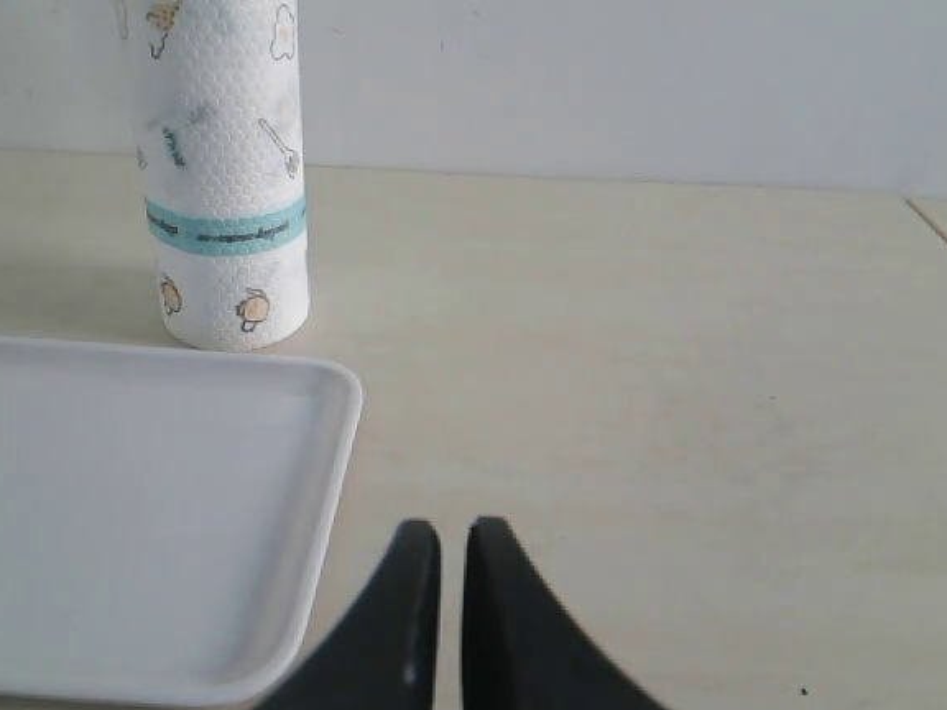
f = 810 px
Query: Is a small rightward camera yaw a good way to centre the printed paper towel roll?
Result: no
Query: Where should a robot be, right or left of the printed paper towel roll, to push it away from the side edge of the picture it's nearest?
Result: left
